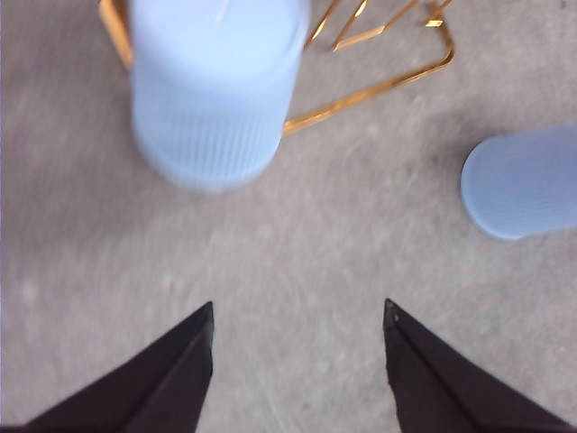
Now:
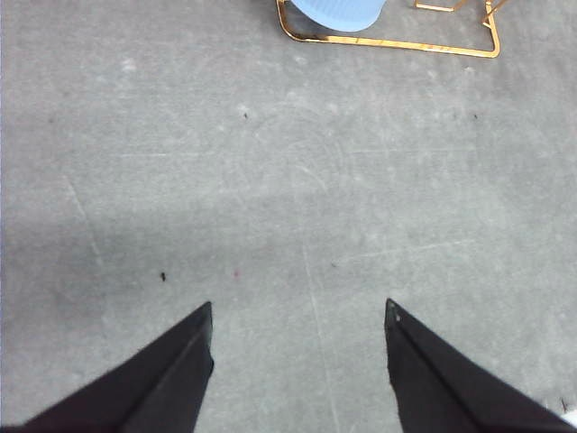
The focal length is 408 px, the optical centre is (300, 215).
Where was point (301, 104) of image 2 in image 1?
[229, 243]
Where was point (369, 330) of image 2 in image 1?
out of view
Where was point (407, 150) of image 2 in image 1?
[361, 240]
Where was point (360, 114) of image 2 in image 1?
[298, 222]
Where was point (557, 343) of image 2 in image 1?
[558, 378]
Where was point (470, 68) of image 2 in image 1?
[419, 95]
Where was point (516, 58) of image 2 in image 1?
[477, 49]
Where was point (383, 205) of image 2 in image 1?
[346, 316]
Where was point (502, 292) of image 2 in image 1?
[492, 352]
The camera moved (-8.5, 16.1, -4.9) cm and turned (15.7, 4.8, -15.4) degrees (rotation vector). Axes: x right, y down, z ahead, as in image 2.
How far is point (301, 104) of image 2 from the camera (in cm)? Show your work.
Same point in image 1: (229, 243)
Lens distortion: small
Corrected for the turn = (229, 243) rotated by (-15.7, -4.8, 15.4) degrees = (168, 334)
Parallax in y = 334 - 104 = 230 px
Pixels from centre = 334 - 215 = 119 px
Depth = (focal length × move down - pixels from centre × move ahead) / parallax = (408 × 16.1 - 119 × (-4.9)) / 230 = (6568.8 - (-583.1)) / 230 = 7151.9 / 230 = 31.1 cm
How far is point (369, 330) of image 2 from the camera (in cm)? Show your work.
Same point in image 1: out of view, so can't triangulate
Depth ≈ 28.4 cm
